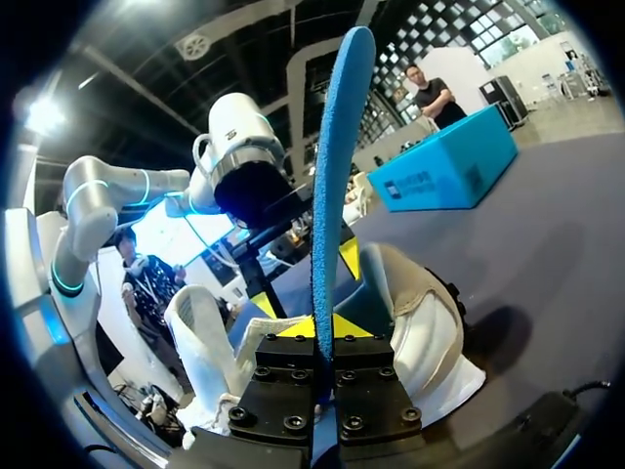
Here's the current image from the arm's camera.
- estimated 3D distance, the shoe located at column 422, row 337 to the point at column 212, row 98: 6034 millimeters.
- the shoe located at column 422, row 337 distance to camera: 85 millimeters.
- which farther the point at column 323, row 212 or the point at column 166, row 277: The point at column 166, row 277.
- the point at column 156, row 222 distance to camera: 1417 millimeters.
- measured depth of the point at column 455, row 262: 227 millimeters.
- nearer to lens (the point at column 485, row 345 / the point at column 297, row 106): The point at column 485, row 345.
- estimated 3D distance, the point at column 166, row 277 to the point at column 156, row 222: 608 millimeters.
